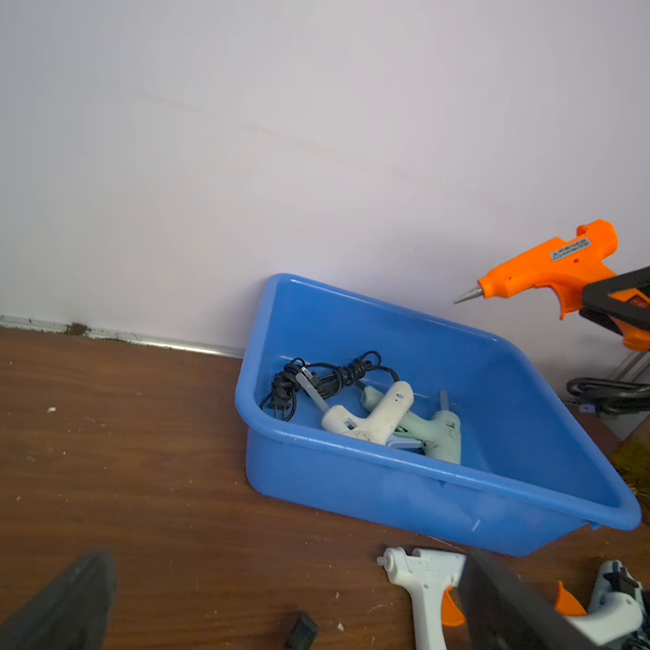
The side offset from the fingertips to the storage box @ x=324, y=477 works out to 43 millimeters to the right.
The three-part move needed to put the fingertips on the orange glue gun @ x=562, y=265 is 240 millimeters to the right, 9 millimeters up and 244 millimeters forward.
As shown by the wrist cam, the gripper reaches the big white glue gun @ x=428, y=572 in aim by moving down.
Compared with the jaws, the big white glue gun @ x=428, y=572 is off to the right.
